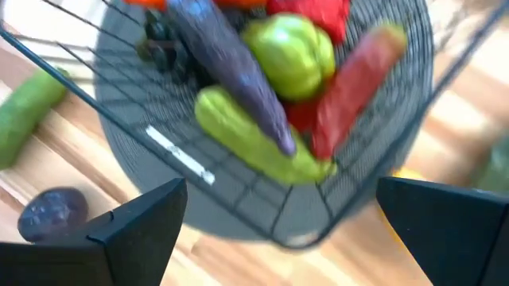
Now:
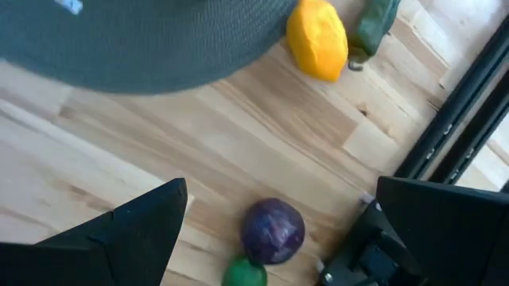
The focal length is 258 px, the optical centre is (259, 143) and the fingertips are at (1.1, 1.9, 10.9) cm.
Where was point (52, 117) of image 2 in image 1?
[187, 252]
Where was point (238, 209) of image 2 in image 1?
out of view
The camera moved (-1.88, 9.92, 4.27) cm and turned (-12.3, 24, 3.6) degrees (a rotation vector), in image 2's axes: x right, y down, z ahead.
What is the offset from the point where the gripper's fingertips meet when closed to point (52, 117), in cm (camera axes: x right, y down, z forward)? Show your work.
Same point in image 1: (187, 252)
Lens distortion: small
Without the rotation = (187, 252) rotated by (12.3, -24, -3.6) degrees = (65, 216)
Parallax in y = 216 − 117 = 99 px
Pixels from centre = 216 − 143 = 73 px
Depth = (focal length × move down − pixels from centre × move ahead) / parallax = (258 × 9.92 − 73 × 4.27) / 99 = (2559.36 − 311.71) / 99 = 2247.65 / 99 = 22.7 cm
Right of the camera ≈ -18.4 cm
Down from the camera ≈ -2.4 cm
Offset = (right, down, depth) − fingertips = (-18.4, -2.4, 22.7) − (1.1, 1.9, 10.9) = (-19.5, -4.3, 11.8) cm
Between the fingers? no
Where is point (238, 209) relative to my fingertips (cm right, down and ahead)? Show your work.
Same point in image 1: out of view, so can't triangulate
Depth by eye ≈ 28.8 cm
Right of the camera = (x − centre x) × depth / focal length = (238 − 259) × 28.8 / 258 = -2.3 cm
Down from the camera = (y − centre y) × depth / focal length = (209 − 143) × 28.8 / 258 = 7.4 cm
Offset = (right, down, depth) − fingertips = (-2.3, 7.4, 28.8) − (1.1, 1.9, 10.9) = (-3.4, 5.5, 17.9) cm
Between the fingers? no
